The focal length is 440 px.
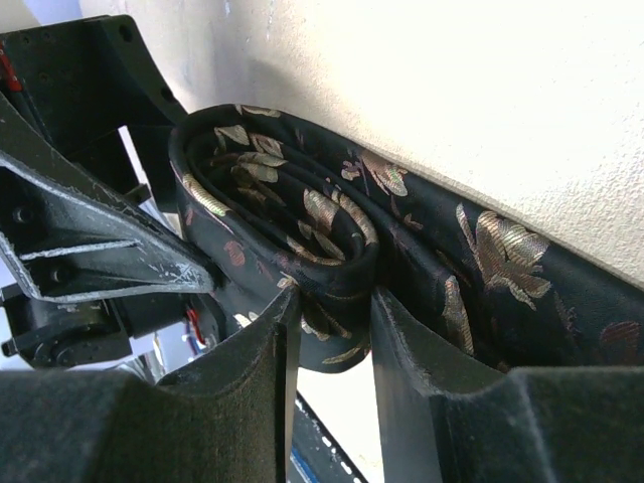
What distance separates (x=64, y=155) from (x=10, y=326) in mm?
235

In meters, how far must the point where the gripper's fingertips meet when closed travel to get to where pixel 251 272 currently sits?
0.030

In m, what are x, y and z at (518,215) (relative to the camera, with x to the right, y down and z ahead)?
(0.050, -0.007, 0.110)

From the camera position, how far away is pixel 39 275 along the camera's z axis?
187mm

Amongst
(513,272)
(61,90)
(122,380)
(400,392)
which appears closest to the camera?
(122,380)

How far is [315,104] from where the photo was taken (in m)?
0.172

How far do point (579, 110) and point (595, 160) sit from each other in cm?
1.1

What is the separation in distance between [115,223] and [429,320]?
0.399 feet

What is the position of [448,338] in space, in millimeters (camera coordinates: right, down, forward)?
(37, 28, 124)

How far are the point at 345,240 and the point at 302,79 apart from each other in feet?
0.229

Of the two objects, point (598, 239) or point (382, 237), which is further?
point (382, 237)

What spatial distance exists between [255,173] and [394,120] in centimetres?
6.3

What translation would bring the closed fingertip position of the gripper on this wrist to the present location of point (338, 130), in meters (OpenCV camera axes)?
(0.002, -0.059, 0.015)

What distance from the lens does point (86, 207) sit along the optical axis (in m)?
0.169

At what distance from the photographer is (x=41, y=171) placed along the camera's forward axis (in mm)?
159

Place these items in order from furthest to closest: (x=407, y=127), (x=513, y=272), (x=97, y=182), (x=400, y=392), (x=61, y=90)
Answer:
(x=61, y=90)
(x=97, y=182)
(x=407, y=127)
(x=513, y=272)
(x=400, y=392)

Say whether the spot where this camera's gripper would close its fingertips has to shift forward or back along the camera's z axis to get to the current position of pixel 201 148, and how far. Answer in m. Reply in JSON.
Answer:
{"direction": "forward", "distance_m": 0.027}

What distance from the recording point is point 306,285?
13.6 centimetres

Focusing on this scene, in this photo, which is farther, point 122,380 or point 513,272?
point 513,272

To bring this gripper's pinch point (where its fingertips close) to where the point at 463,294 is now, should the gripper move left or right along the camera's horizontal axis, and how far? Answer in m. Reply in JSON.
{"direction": "right", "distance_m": 0.037}

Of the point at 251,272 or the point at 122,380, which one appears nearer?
the point at 122,380

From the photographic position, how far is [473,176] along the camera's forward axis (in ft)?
0.388

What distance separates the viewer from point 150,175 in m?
0.240

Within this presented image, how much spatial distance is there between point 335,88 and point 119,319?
338 millimetres

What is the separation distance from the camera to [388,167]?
14.0 cm

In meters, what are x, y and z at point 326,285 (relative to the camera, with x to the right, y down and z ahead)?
(0.002, 0.013, 0.133)

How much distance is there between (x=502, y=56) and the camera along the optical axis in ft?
0.329
